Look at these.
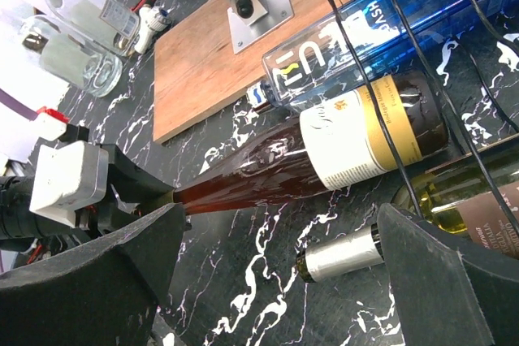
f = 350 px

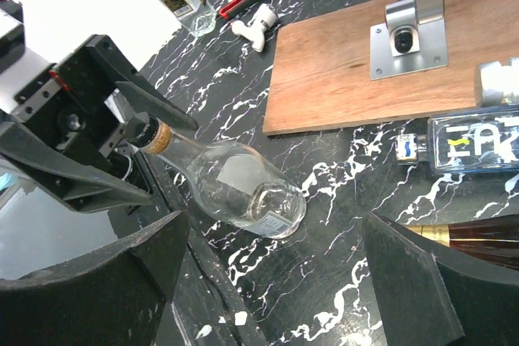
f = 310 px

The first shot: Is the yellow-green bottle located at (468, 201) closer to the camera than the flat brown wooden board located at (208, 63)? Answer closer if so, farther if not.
closer
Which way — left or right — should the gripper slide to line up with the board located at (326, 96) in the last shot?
right
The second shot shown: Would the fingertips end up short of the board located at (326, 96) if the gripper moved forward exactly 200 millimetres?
yep
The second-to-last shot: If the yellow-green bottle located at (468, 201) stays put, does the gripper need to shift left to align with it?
nope
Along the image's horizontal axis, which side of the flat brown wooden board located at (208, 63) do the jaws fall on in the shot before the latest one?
right
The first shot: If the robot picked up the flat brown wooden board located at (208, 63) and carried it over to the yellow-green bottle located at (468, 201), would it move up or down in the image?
down
